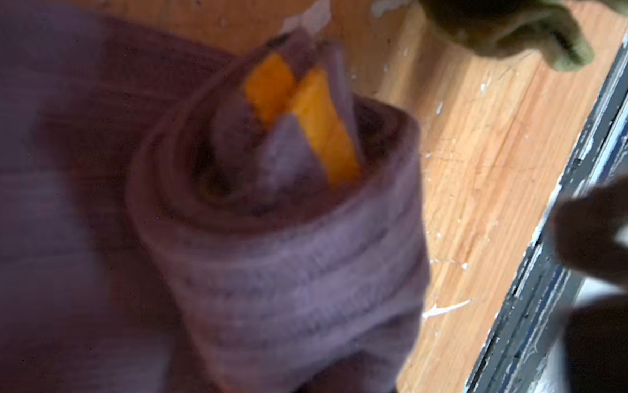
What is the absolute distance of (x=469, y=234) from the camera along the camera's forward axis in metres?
0.156

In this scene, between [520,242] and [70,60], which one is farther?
[520,242]

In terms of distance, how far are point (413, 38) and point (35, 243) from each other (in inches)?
3.88

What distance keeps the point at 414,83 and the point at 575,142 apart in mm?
130

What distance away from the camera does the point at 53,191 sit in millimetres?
69

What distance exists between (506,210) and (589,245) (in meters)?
0.085

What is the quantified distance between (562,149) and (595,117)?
0.135 ft

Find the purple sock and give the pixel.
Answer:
[270, 269]

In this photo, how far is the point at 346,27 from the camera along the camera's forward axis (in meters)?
0.087

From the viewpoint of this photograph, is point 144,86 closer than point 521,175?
Yes

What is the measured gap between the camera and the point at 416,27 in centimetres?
9.8

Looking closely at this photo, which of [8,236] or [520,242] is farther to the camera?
[520,242]

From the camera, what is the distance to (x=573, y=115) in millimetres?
166

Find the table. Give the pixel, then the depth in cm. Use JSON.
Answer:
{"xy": [482, 170], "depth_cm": 14.3}

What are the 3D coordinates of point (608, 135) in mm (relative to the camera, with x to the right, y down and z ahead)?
(182, -35, 207)

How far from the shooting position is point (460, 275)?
165 millimetres

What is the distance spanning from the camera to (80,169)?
70 millimetres

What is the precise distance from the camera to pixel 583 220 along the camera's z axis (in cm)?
8.5

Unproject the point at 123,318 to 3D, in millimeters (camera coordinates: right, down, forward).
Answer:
(-42, 25, 86)
